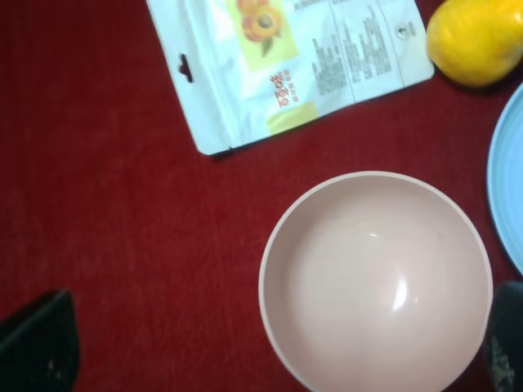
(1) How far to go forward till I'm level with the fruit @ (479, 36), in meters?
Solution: 0.262m
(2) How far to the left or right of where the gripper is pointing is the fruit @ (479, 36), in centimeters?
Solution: 14.6cm to the right
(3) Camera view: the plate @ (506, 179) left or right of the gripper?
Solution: right
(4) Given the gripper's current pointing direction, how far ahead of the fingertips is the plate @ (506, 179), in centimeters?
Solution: 26.2cm
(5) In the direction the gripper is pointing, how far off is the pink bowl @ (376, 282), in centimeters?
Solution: 22.0cm
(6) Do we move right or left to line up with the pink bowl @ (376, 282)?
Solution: right
